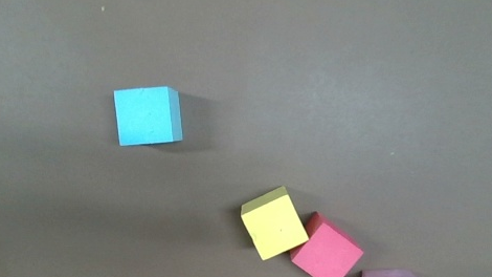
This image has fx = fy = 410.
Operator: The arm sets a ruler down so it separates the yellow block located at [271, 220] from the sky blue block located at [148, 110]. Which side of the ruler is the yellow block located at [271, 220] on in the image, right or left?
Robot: Right.
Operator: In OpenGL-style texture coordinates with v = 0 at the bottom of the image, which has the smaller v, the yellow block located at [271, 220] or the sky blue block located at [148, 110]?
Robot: The yellow block.
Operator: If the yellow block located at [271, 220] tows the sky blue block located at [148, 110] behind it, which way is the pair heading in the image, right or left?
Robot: Right.
